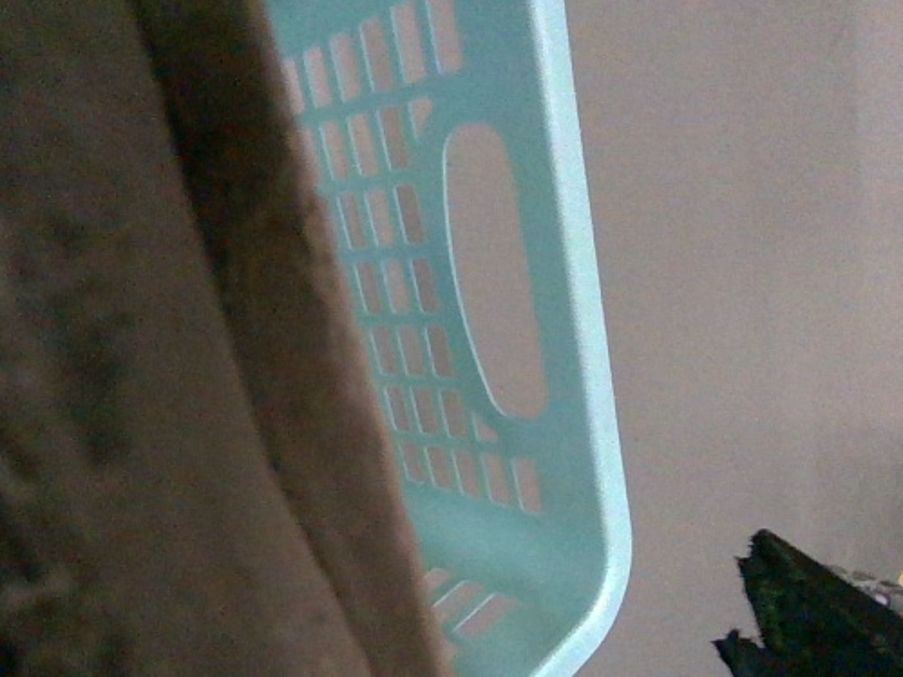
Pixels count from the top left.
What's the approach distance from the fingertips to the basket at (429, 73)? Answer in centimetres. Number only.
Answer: 18.0
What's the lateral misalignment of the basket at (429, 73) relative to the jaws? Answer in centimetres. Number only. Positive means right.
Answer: -0.7
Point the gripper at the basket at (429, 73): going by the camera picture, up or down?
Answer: up
